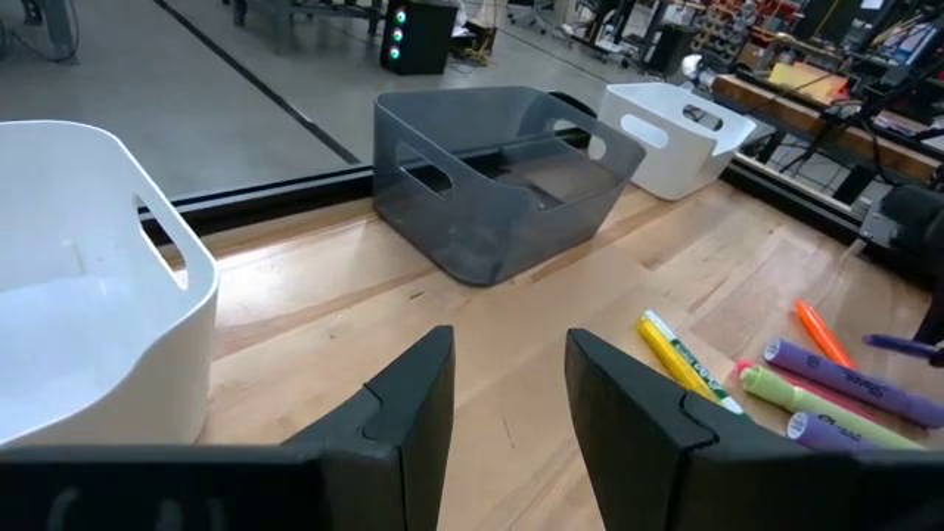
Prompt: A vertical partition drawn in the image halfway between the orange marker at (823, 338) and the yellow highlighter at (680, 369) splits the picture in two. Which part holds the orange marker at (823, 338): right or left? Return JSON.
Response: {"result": "right"}

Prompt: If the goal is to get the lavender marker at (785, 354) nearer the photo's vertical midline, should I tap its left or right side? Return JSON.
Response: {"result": "right"}

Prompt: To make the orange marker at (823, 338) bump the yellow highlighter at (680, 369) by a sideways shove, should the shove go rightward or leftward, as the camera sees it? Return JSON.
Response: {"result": "leftward"}

